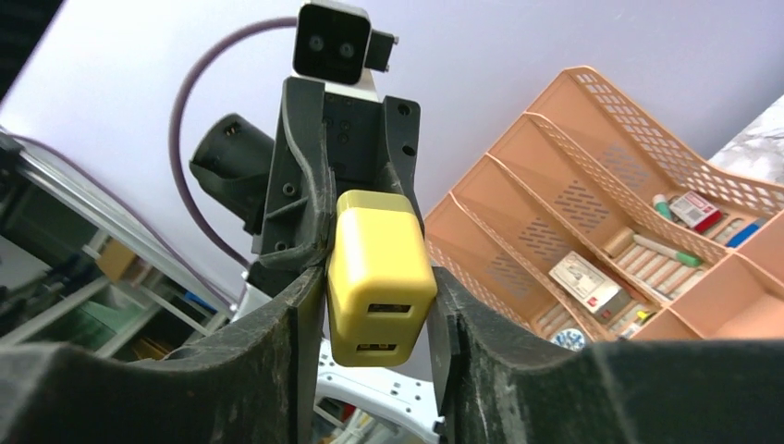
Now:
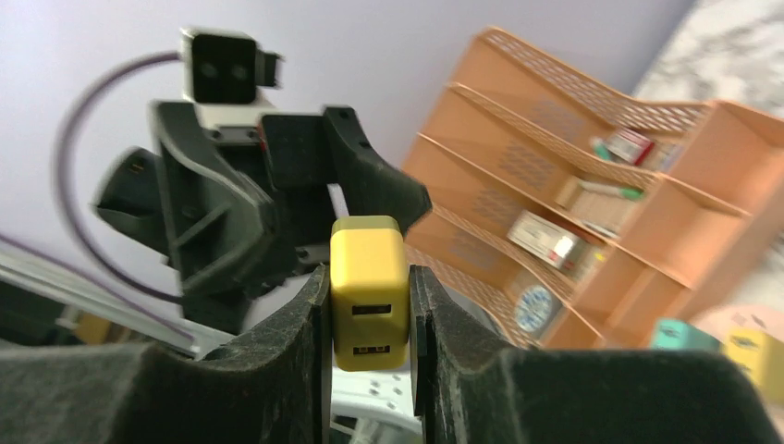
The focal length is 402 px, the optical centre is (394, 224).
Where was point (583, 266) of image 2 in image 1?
[622, 320]
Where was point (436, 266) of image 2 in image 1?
[472, 283]
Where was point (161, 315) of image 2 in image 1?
[199, 270]
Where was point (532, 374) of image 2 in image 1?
on the gripper
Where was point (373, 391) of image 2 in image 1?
[392, 392]
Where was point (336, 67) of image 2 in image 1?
[419, 71]
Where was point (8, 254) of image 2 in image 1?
[77, 181]
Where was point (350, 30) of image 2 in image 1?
[442, 38]
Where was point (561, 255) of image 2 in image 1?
[601, 303]
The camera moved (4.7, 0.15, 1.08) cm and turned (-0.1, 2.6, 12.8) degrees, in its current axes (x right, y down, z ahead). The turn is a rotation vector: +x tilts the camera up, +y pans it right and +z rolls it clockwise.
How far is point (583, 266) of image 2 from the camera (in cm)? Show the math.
In image 1: (622, 320)
Lens distortion: small
With the camera's turn undone = (622, 320) rotated by (0.1, -2.6, -12.8) degrees = (613, 267)
Parallax in x = 613 − 583 = 30 px
Pixels from centre = 613 − 394 = 219 px
Depth = (focal length × move right − pixels from centre × move ahead) / parallax = (402 × 4.7 − 219 × 1.08) / 30 = (1889.4 − 236.52) / 30 = 1652.88 / 30 = 55.1 cm
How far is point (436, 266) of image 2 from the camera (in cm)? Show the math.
In image 1: (472, 283)
Lens distortion: small
With the camera's turn undone = (472, 283) rotated by (0.1, -2.6, -12.8) degrees = (464, 265)
Parallax in x = 464 − 436 = 28 px
Pixels from centre = 464 − 394 = 70 px
Depth = (focal length × move right − pixels from centre × move ahead) / parallax = (402 × 4.7 − 70 × 1.08) / 28 = (1889.4 − 75.6) / 28 = 1813.8 / 28 = 64.8 cm
